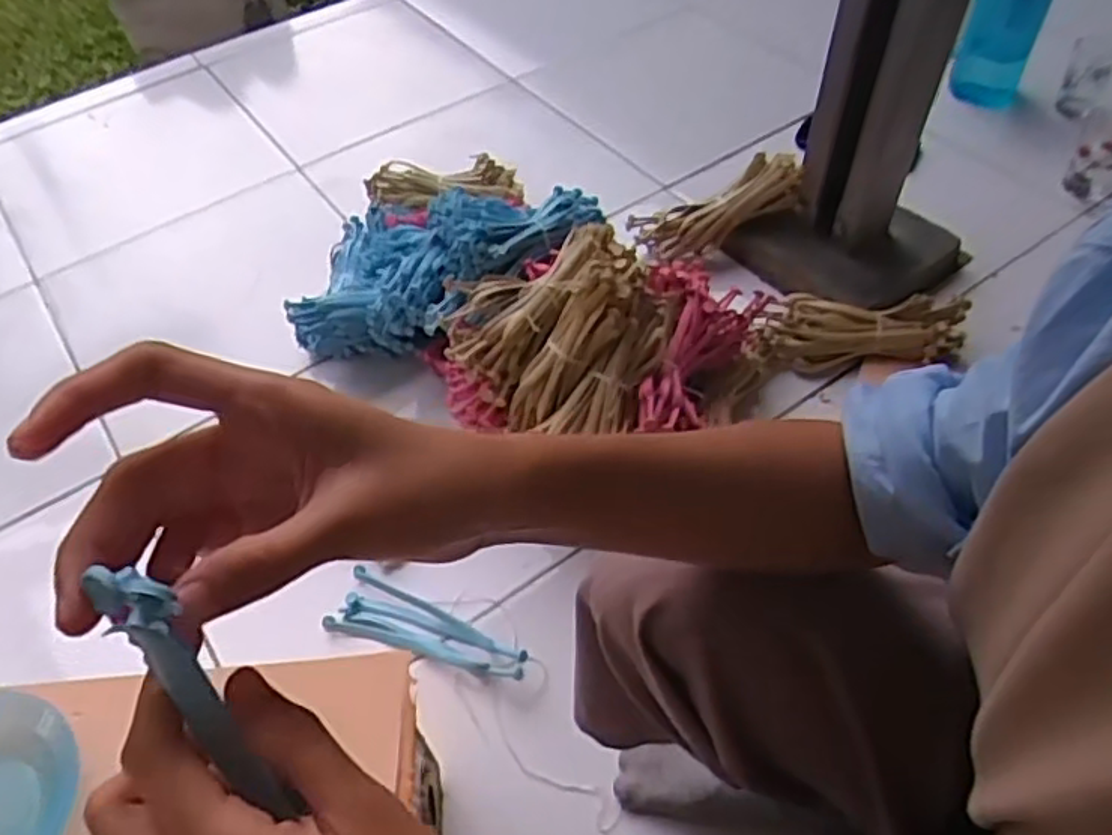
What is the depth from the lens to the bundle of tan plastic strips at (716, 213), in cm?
107.2
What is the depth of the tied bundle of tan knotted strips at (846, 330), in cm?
95.6
